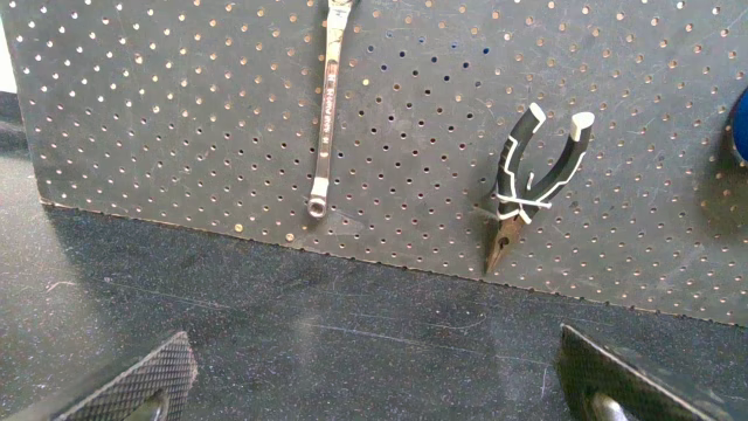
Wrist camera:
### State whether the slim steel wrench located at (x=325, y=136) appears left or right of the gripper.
I'd say left.

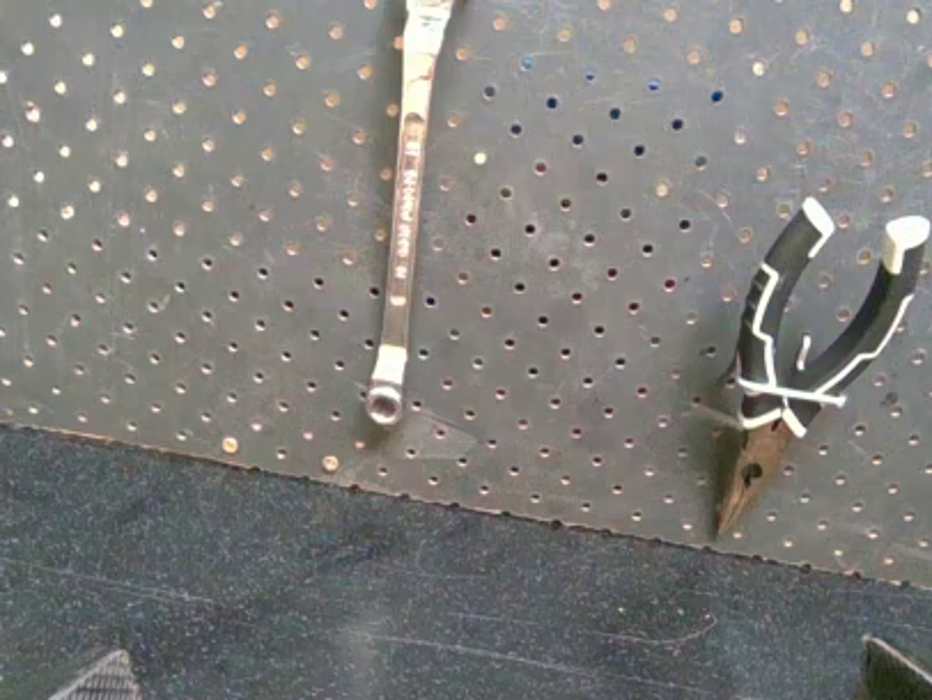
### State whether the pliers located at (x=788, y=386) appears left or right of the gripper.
I'd say right.

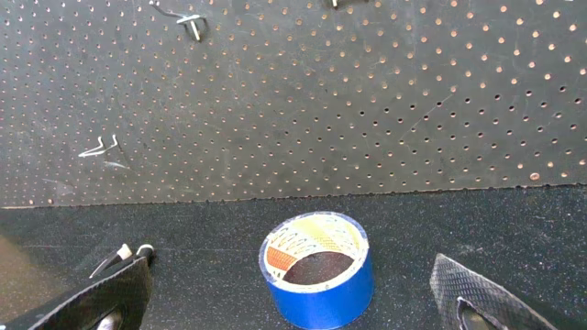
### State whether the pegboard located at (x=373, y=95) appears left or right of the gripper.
I'd say right.

